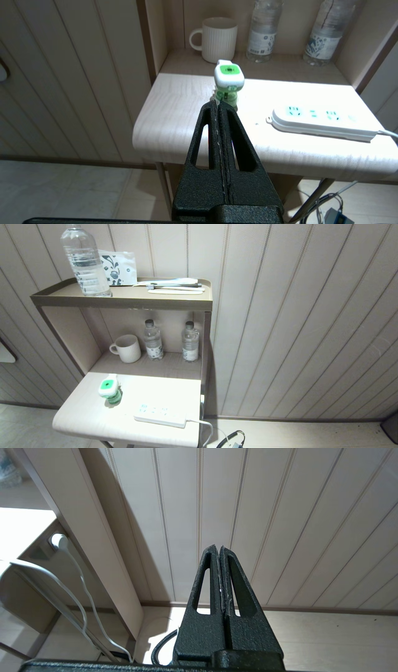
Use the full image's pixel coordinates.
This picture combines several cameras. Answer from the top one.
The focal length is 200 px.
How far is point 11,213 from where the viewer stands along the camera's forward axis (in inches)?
37.47

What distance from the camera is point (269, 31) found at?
48.4cm

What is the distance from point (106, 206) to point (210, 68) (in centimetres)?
85.4

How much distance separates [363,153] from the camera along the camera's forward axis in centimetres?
34.2

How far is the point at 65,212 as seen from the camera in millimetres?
947

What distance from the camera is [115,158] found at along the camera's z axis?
1045 millimetres

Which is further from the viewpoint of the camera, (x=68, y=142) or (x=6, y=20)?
(x=68, y=142)

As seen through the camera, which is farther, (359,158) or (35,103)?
(35,103)

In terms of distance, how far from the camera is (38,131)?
951mm

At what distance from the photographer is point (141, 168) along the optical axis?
109.2 centimetres

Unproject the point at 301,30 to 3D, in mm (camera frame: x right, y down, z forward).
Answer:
(271, -232, 532)

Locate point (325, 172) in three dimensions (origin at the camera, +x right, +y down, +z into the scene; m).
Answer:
(0.224, 0.099, 0.358)

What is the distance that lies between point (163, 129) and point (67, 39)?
0.472m

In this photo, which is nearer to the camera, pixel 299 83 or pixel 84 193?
pixel 299 83

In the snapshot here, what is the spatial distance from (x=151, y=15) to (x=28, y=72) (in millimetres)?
564

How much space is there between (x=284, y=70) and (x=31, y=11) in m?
0.699

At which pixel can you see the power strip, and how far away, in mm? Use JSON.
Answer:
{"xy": [323, 124], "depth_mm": 342}

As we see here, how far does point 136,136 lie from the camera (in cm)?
36.3
